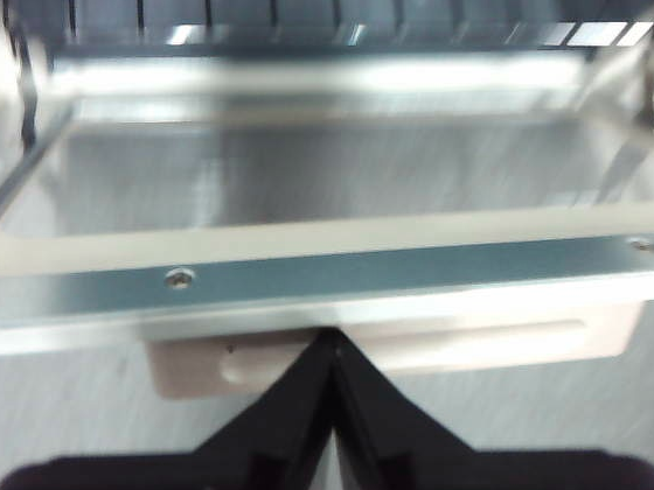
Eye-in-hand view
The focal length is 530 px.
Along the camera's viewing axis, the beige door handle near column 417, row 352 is 15.4 cm out.
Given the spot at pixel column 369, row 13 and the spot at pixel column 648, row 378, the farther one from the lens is the spot at pixel column 648, row 378.
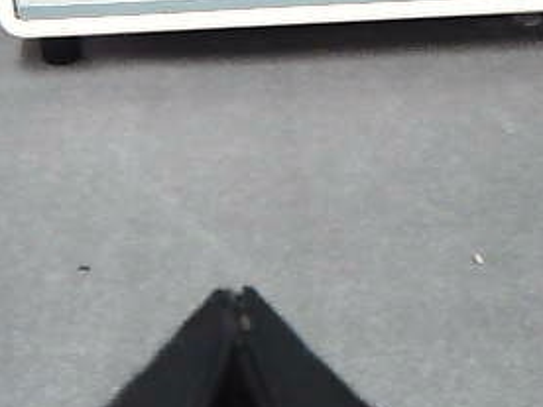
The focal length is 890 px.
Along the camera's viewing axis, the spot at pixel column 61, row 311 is 28.4 cm out.
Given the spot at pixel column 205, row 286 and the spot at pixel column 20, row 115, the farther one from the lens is the spot at pixel column 20, row 115.
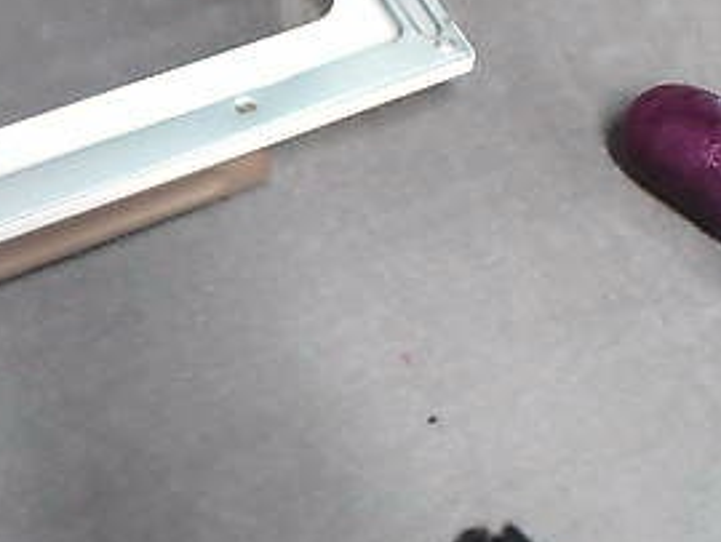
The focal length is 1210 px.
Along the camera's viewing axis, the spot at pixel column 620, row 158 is 47.6 cm out.
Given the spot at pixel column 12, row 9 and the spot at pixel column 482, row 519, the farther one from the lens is the spot at pixel column 12, row 9.
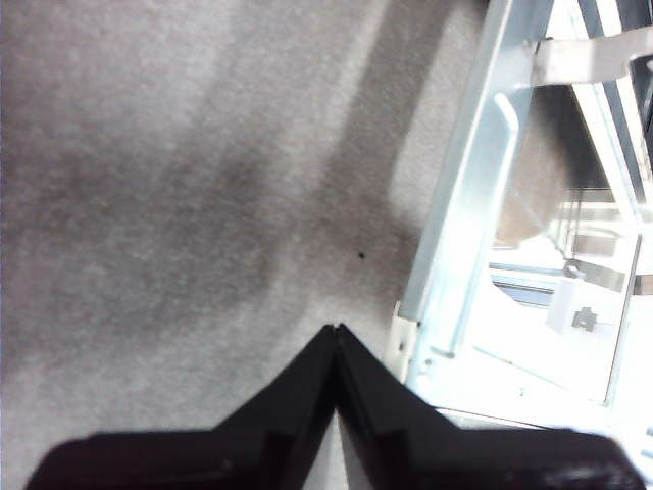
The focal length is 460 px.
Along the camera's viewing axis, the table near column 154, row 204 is 10.7 cm out.
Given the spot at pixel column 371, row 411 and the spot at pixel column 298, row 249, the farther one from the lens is the spot at pixel column 298, row 249.
